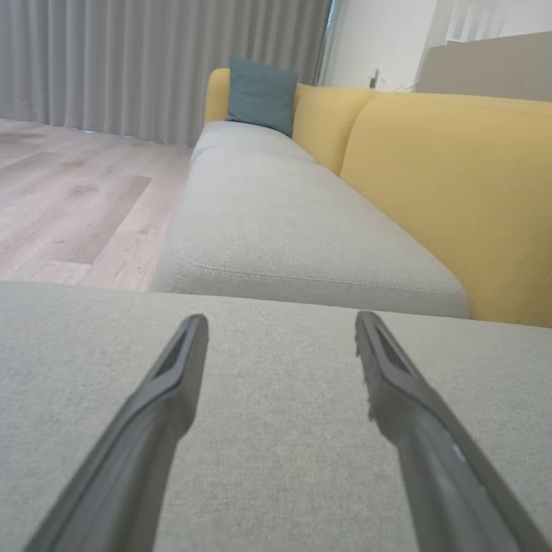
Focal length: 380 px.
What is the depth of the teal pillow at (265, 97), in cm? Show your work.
Real size ≈ 43.7 cm
Edges: (230, 88), (293, 104)
Size in the image = sqrt((293 - 230)^2 + (104 - 88)^2) = 65 px
Distance from the camera = focal length * real size / size in the image = 380 * 43.7 / 65 = 255.5 cm
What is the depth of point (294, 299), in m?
0.596
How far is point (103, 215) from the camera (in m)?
1.584
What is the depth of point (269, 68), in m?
2.488
